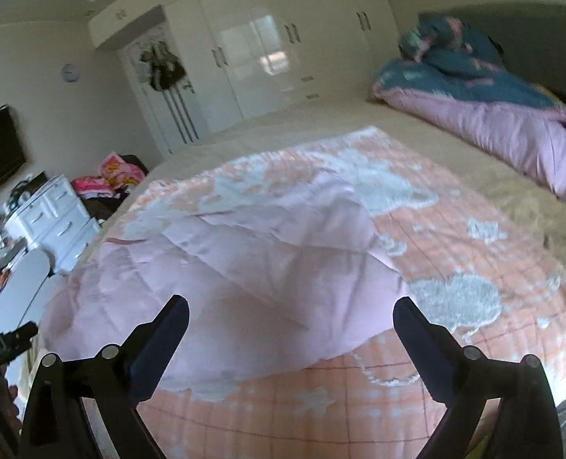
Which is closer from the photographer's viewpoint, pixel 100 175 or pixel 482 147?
pixel 482 147

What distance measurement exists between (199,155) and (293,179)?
0.805 meters

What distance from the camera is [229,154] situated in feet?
3.475

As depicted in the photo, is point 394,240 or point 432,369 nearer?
point 432,369

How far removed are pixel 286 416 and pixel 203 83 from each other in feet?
9.528

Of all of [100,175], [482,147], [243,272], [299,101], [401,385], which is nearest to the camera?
[401,385]

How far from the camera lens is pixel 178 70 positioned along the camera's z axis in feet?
8.342

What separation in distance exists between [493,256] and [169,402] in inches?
18.96

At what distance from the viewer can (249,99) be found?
2.465 metres

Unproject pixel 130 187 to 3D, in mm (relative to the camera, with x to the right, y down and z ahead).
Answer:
(-1358, -368, 1934)

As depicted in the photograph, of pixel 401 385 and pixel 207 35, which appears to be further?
pixel 207 35

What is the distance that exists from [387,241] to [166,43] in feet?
11.514

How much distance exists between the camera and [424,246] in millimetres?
319

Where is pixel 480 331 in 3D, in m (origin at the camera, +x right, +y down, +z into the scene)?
(0.210, 0.110, 0.192)

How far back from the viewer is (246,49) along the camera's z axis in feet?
6.992

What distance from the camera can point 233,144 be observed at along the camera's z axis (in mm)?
1194

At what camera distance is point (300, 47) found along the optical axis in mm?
2126

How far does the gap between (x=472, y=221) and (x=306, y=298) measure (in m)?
0.306

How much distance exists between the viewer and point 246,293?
252mm

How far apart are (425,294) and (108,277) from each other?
18.26 inches

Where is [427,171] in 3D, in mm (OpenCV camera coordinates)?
(317, -128, 482)

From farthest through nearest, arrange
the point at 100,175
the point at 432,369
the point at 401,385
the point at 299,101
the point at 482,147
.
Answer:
the point at 299,101 > the point at 100,175 > the point at 482,147 > the point at 401,385 > the point at 432,369

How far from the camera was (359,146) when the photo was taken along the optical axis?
696 mm
